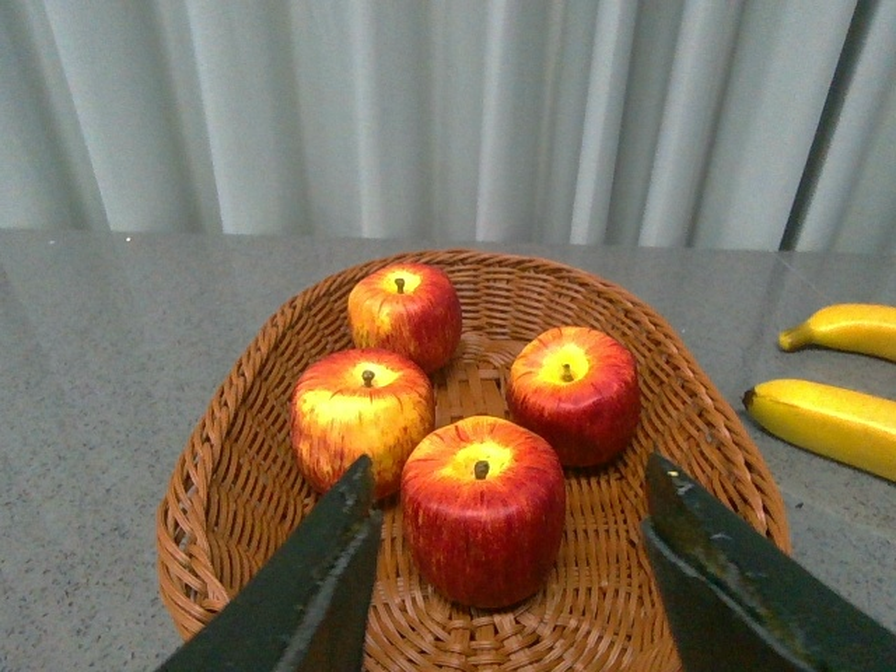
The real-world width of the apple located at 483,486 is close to 0.061 metres.
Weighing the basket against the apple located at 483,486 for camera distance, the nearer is the apple.
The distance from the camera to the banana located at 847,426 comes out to 0.310 metres.
